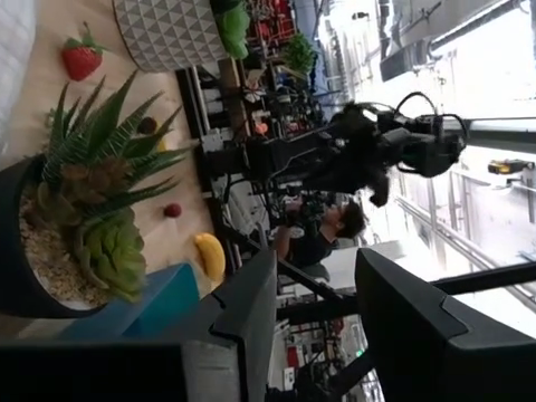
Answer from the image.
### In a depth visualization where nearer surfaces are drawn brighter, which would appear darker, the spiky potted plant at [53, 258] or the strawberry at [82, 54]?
The strawberry

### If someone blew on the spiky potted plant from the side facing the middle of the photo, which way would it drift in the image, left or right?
Left

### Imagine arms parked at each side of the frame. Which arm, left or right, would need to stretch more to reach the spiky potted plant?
Right

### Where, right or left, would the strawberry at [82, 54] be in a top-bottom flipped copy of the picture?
Left

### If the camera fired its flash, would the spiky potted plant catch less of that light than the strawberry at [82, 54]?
No

